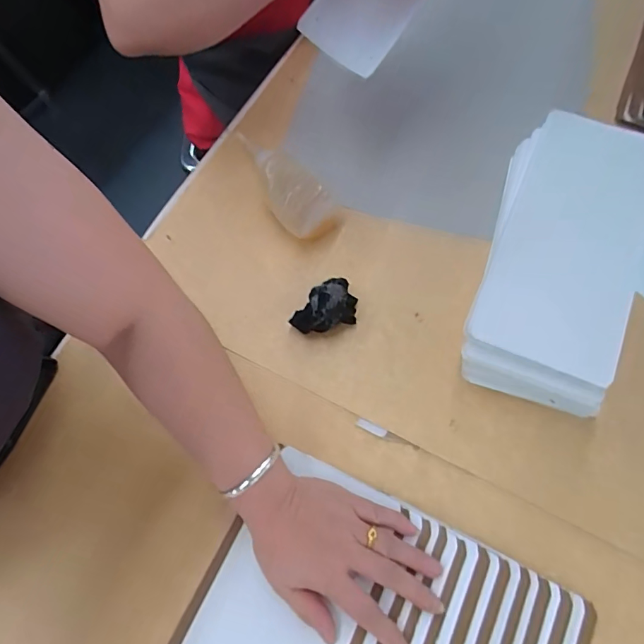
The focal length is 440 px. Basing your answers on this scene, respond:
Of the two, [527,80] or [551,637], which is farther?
[527,80]

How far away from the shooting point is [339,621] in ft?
1.163

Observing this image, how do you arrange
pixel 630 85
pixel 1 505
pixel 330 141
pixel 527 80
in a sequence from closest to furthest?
pixel 1 505 < pixel 630 85 < pixel 527 80 < pixel 330 141

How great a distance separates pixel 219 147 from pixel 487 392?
1.440 ft

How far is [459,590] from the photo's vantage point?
1.193 feet

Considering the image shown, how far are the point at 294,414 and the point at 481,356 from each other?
18.8cm

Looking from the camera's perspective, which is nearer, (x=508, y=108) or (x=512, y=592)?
(x=512, y=592)

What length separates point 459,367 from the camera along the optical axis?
44.4cm

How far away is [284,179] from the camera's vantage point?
19.28 inches

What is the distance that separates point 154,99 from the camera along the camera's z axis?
1.429 m

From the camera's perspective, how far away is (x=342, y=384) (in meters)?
0.446

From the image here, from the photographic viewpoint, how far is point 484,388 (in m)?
0.437

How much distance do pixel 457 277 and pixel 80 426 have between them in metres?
0.426

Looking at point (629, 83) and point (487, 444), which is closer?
point (487, 444)

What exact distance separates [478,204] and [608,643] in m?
1.014

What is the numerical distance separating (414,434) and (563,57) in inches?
32.13

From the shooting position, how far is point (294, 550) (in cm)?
35.9

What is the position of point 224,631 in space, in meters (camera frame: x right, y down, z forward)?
(-0.081, 0.259, 0.376)

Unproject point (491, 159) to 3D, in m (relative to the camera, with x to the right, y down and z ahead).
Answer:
(0.410, -0.392, 1.044)

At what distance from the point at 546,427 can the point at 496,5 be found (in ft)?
1.920

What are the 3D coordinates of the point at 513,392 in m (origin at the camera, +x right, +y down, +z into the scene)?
(0.183, 0.068, 0.421)

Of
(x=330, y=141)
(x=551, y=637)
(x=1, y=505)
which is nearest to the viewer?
(x=551, y=637)

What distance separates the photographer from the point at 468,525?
1.289 feet
